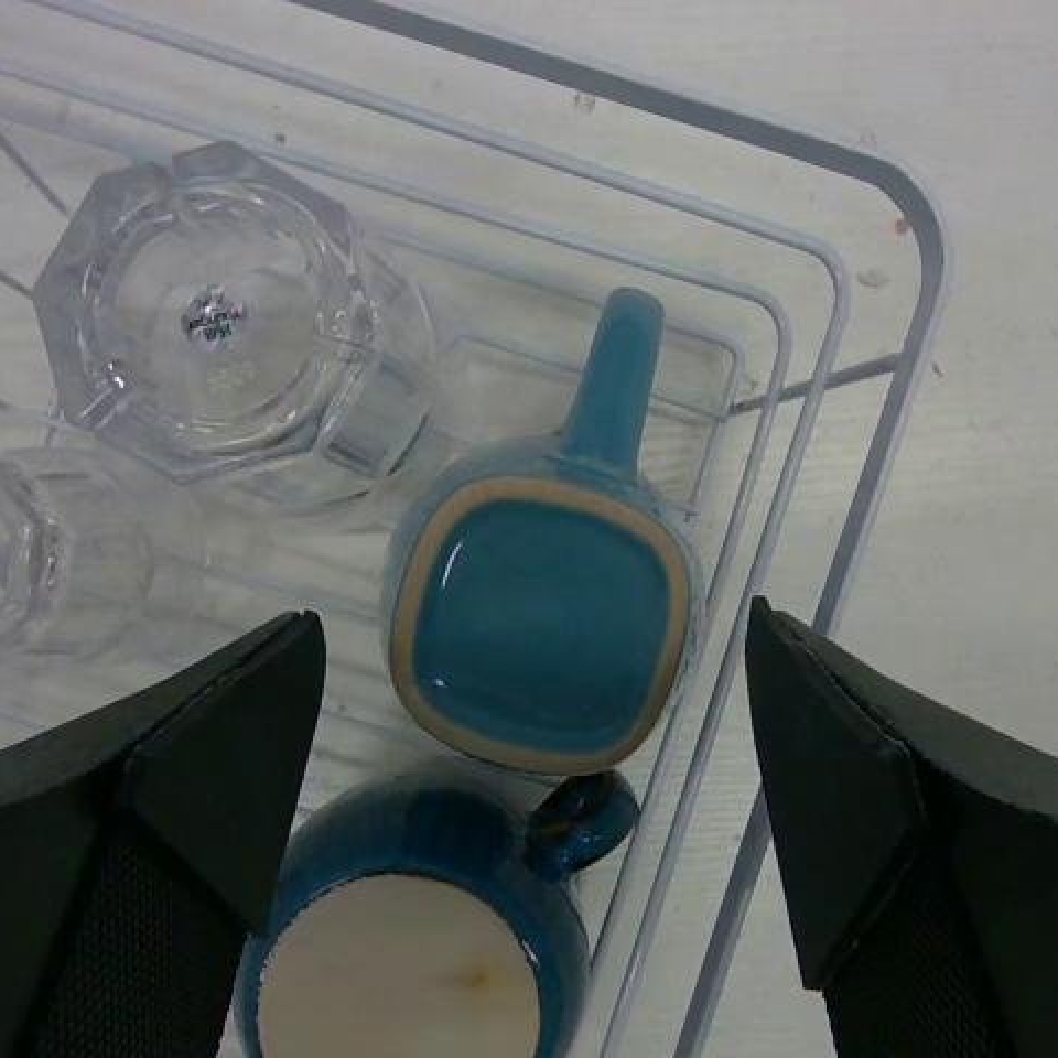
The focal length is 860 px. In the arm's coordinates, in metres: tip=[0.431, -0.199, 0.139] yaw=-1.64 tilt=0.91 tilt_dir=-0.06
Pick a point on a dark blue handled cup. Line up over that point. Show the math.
Dark blue handled cup: at (543, 613)
Spot straight below the gripper: (526, 677)
Offset right in the picture: about 0.003 m
Offset up in the picture: about 0.011 m
Picture right, in the arm's axes = (cos(yaw), sin(yaw)) = (cos(-1.64), sin(-1.64)) = (-0.069, -0.998)
Picture up, in the arm's axes = (-sin(yaw), cos(yaw)) = (0.998, -0.069)
Move = offset right * picture right + offset up * picture up = 0.003 * (-0.069, -0.998) + 0.011 * (0.998, -0.069) = (0.011, -0.004) m
Target = tip + move = (0.431, -0.199) + (0.011, -0.004) = (0.442, -0.203) m
Distance to move = sqrt(0.011^2 + (-0.004)^2) = 0.012 m
Lined up already (within 0.02 m)? 0.012 < 0.02, so yes
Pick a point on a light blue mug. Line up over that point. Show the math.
Light blue mug: at (406, 970)
Spot straight below the gripper: (526, 677)
Offset right in the picture: about -0.027 m
Offset up in the picture: about -0.067 m
Picture right, in the arm's axes = (cos(yaw), sin(yaw)) = (cos(-1.64), sin(-1.64)) = (-0.069, -0.998)
Picture up, in the arm's axes = (-sin(yaw), cos(yaw)) = (0.998, -0.069)
Move = offset right * picture right + offset up * picture up = -0.027 * (-0.069, -0.998) + (-0.067) * (0.998, -0.069) = (-0.065, 0.032) m
Target = tip + move = (0.431, -0.199) + (-0.065, 0.032) = (0.366, -0.167) m
Distance to move = sqrt((-0.065)^2 + 0.032^2) = 0.072 m
Lined up already (within 0.02 m)? 0.072 >= 0.02, so no
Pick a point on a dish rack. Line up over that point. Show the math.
Dish rack: at (913, 221)
Spot straight below the gripper: (526, 677)
Offset right in the picture: about 0.113 m
Offset up in the picture: about 0.131 m
Picture right, in the arm's axes = (cos(yaw), sin(yaw)) = (cos(-1.64), sin(-1.64)) = (-0.069, -0.998)
Picture up, in the arm's axes = (-sin(yaw), cos(yaw)) = (0.998, -0.069)
Move = offset right * picture right + offset up * picture up = 0.113 * (-0.069, -0.998) + 0.131 * (0.998, -0.069) = (0.123, -0.122) m
Target = tip + move = (0.431, -0.199) + (0.123, -0.122) = (0.554, -0.321) m
Distance to move = sqrt(0.123^2 + (-0.122)^2) = 0.173 m
Lined up already (within 0.02 m)? 0.173 >= 0.02, so no
